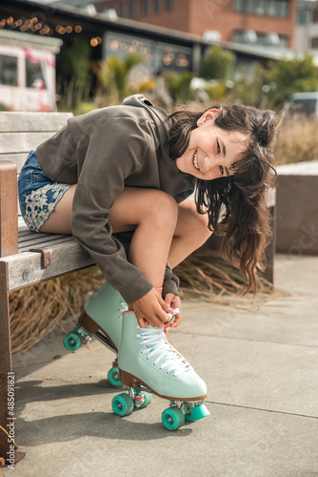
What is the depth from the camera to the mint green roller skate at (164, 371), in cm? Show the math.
Edges: (125, 312), (208, 415)
Physical span parallel to the image plane ≈ 37.5 cm
Apparent span = √((208 − 125)² + (415 − 312)²) = 132 px
Focal length ≈ 580 px
Depth = focal length × physical span / apparent span = 580 × 37.5 / 132 = 164.8 cm
